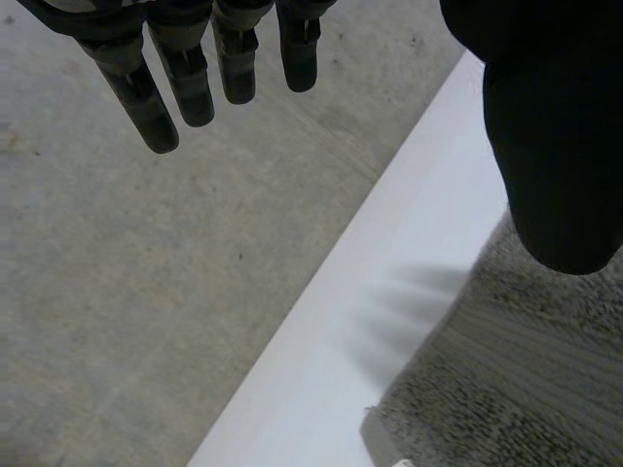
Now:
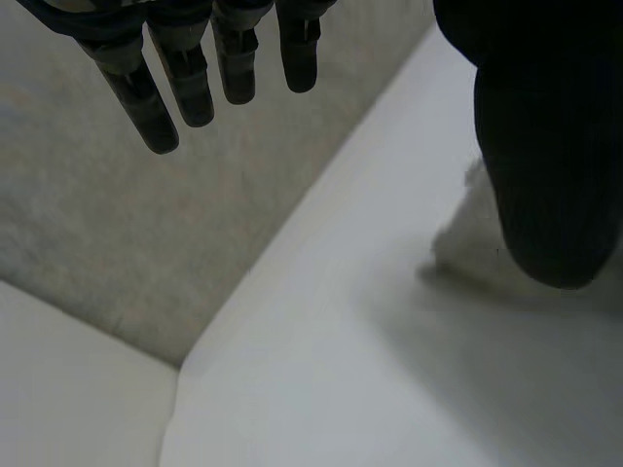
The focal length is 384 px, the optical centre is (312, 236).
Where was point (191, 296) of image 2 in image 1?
[168, 413]
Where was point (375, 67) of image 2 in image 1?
[392, 115]
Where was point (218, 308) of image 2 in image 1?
[206, 430]
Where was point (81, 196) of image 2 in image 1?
[21, 279]
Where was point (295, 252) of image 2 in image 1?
[314, 343]
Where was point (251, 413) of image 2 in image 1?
out of view
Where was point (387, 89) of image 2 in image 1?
[409, 137]
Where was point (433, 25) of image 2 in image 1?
[453, 70]
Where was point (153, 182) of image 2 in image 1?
[121, 258]
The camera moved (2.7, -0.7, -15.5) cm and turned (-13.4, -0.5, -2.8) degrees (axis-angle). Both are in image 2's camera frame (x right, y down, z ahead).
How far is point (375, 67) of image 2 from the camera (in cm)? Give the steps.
In image 1: (392, 115)
Lens distortion: small
Corrected for the turn = (392, 115) rotated by (13.4, 0.5, 2.8) degrees = (413, 11)
Parallax in y = 11 − 67 = -56 px
Pixels from centre = 11 − 236 = -225 px
Depth = (focal length × move down − pixels from centre × move ahead) ÷ parallax = (384 × (-0.7) − (-225) × (-15.5)) ÷ (-56) = (-268.8 − 3487.5) ÷ (-56) = -3756.3 ÷ (-56) = 67.1 cm
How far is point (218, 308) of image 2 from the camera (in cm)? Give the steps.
In image 1: (206, 430)
Lens distortion: small
Corrected for the turn = (206, 430) rotated by (13.4, 0.5, 2.8) degrees = (212, 323)
Parallax in y = 323 − 308 = 15 px
Pixels from centre = 323 − 236 = 87 px
Depth = (focal length × move down − pixels from centre × move ahead) ÷ parallax = (384 × (-0.7) − 87 × (-15.5)) ÷ 15 = (-268.8 − (-1348.5)) ÷ 15 = 1079.7 ÷ 15 = 72.0 cm
